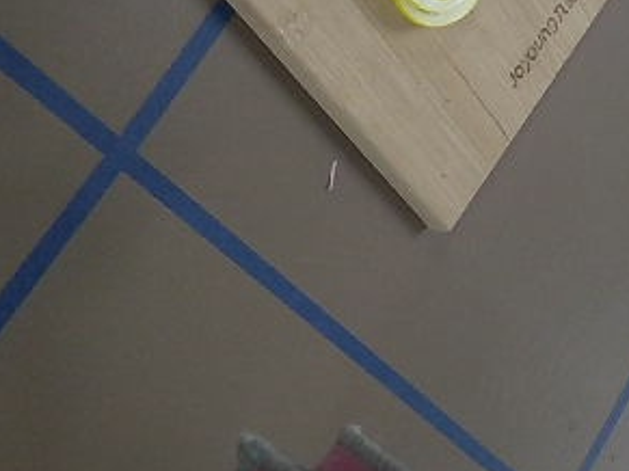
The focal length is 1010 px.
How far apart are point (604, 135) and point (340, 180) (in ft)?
0.659

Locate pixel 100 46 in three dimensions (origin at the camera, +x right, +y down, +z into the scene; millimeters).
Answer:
(-87, -77, 418)

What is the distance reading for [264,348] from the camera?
490 mm

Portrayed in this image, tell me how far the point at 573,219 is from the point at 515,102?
104mm

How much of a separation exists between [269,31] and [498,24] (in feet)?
0.456

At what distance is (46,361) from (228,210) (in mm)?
104

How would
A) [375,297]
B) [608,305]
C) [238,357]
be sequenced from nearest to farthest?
[238,357]
[375,297]
[608,305]

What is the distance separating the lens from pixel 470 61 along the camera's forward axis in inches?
20.27

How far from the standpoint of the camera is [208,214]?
18.12 inches

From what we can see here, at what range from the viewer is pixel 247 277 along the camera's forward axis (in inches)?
18.79

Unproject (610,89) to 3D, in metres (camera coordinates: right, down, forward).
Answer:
(0.181, -0.089, 0.606)

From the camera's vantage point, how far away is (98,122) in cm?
42.3

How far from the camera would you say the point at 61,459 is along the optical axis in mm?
438

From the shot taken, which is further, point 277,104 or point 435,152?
point 435,152

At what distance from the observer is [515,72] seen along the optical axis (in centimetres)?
53.5

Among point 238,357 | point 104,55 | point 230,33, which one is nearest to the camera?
point 104,55

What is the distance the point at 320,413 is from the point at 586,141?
0.235 metres

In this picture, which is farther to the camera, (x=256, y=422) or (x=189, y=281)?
(x=256, y=422)

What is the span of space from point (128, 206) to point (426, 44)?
169mm

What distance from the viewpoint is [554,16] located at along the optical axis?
0.546m

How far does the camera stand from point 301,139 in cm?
48.2

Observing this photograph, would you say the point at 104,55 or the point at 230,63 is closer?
the point at 104,55

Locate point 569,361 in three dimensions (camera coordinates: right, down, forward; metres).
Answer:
(0.161, 0.080, 0.626)
